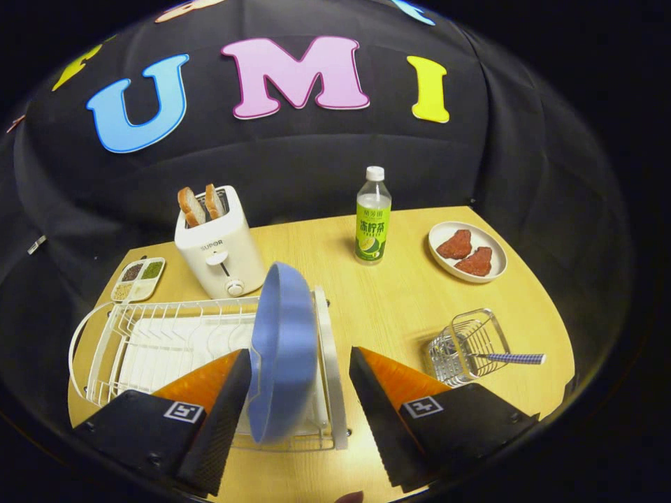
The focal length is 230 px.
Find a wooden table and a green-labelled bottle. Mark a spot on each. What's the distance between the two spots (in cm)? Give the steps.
Wooden table: pixel (407, 293), depth ≈ 37.5 cm
Green-labelled bottle: pixel (372, 216), depth ≈ 35.6 cm
Offset in the image plane ≈ 16.6 cm
Depth offset = 37.5 - 35.6 = 1.9 cm
Total distance = √(offset in the image plane² + depth offset²) = √(16.6² + 1.9²) = 16.7 cm
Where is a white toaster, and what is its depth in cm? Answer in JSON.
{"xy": [216, 251], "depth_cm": 32.4}
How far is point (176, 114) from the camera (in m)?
0.376
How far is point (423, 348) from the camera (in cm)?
28.8
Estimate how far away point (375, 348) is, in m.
0.304
